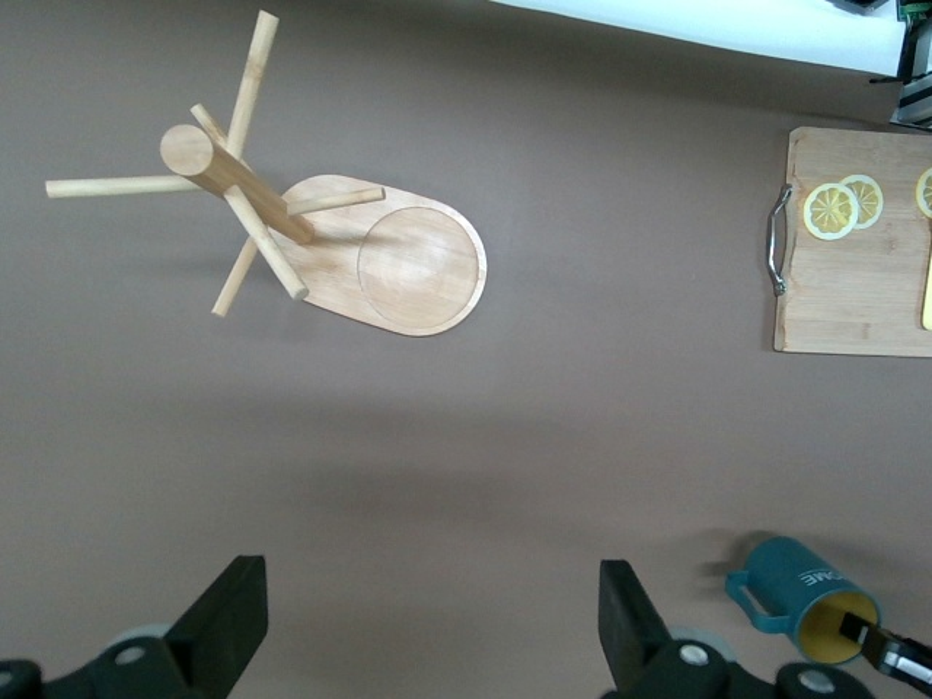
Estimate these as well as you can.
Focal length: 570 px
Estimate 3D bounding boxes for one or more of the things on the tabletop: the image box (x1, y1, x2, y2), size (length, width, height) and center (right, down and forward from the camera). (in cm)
- wooden mug tree: [47, 12, 486, 336]; [25.4, 14.8, 28.9]; [-9.4, -9.1, 42.2] cm

